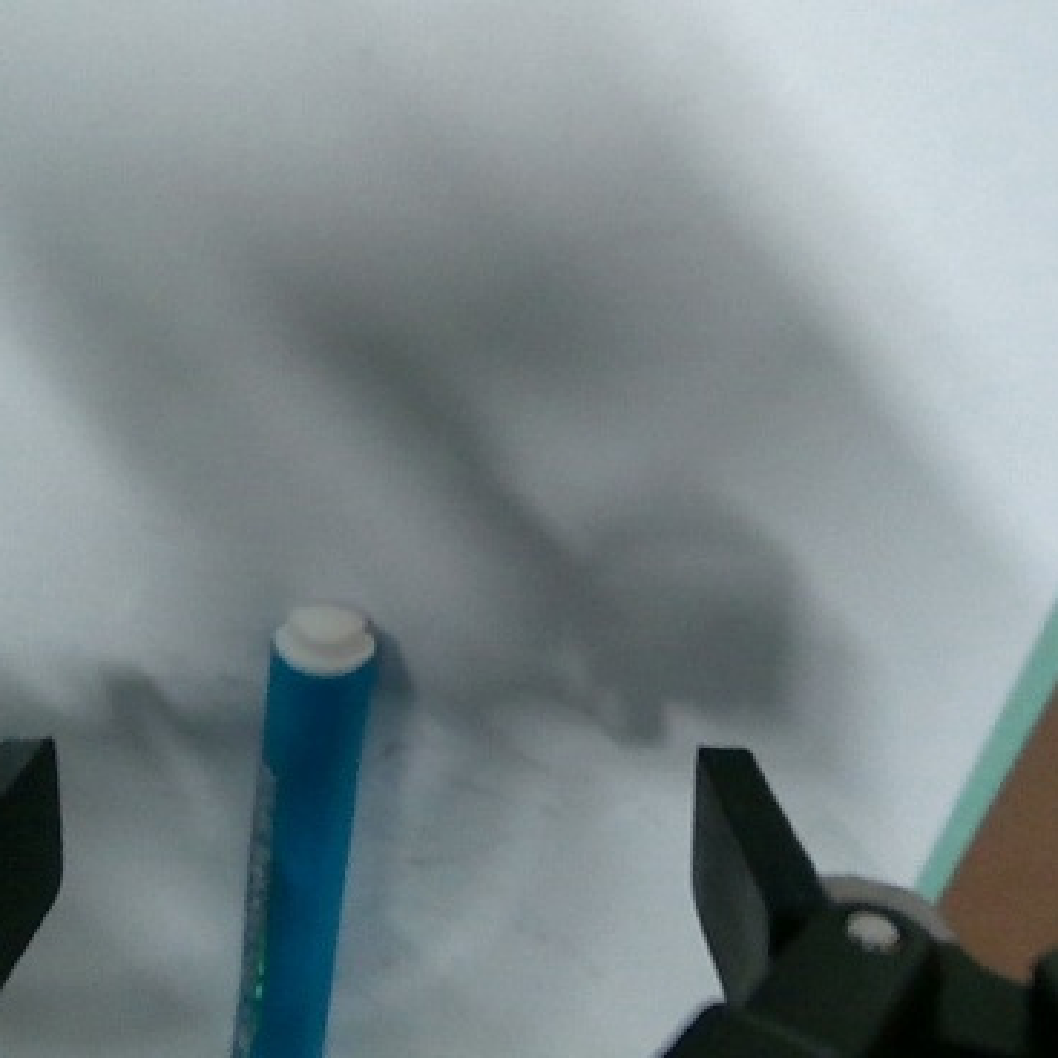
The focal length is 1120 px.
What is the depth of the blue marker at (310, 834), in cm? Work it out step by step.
Physical size: about 1.5 cm
Endpoints: (255, 828), (349, 839)
Size in pixels = sqrt((349 - 255)^2 + (839 - 828)^2) = 95 px
Distance = focal length * physical size / size in pixels = 1120 * 1.5 / 95 = 17.7 cm
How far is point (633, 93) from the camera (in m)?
0.15
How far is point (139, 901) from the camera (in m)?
0.19
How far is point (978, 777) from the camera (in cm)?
17.8
